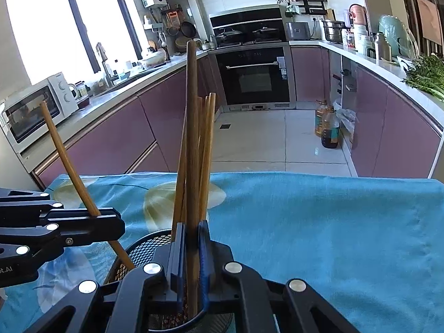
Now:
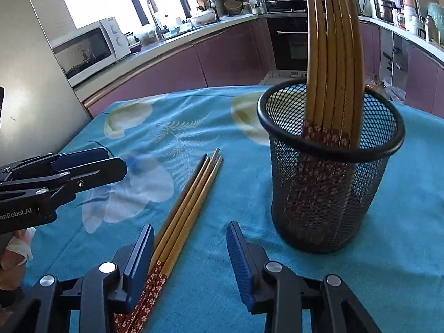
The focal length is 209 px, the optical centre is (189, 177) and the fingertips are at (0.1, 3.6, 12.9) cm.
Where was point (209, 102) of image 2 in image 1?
[128, 194]
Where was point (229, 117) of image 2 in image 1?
[141, 212]
